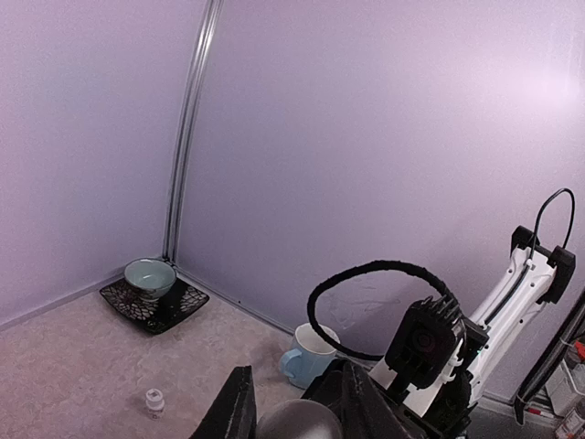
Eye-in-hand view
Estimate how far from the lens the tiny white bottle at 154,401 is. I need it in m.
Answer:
0.395 m
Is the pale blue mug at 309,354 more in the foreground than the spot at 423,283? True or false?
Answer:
true
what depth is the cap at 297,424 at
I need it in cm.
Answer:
7.9 cm
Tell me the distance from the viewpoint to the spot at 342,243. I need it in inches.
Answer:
27.0 in
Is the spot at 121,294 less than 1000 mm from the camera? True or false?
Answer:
true
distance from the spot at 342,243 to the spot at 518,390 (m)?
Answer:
0.571 m
